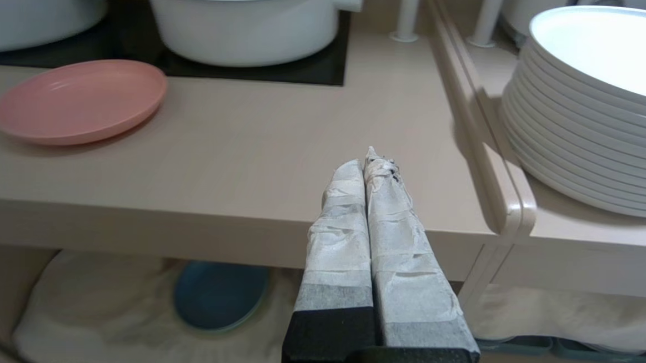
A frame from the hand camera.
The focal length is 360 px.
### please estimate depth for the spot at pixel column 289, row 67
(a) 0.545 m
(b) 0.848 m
a

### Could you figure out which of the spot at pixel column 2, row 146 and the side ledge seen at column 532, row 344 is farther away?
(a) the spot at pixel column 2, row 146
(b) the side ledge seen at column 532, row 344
b

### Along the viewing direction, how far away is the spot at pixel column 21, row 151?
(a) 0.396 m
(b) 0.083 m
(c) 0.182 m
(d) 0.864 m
a

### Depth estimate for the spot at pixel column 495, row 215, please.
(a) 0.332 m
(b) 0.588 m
a

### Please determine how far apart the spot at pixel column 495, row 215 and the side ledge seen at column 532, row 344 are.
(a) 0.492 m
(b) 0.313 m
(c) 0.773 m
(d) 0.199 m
a

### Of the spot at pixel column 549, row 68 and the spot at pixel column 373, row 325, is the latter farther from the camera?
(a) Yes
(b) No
b

